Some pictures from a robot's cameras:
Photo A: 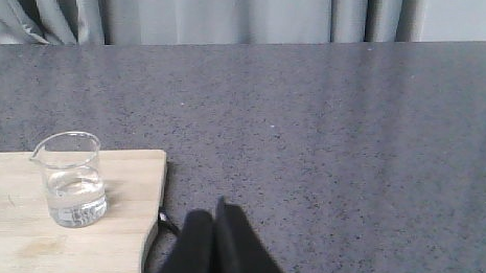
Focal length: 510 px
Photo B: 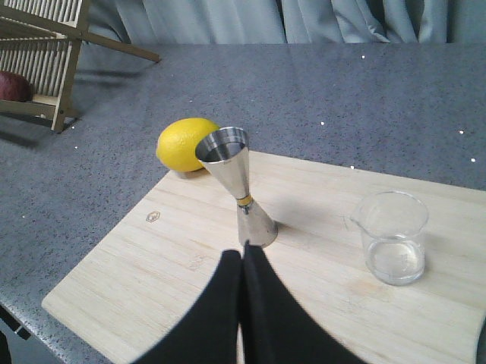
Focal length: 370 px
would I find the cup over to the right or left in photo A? Left
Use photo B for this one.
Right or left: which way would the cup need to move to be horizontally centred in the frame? Left
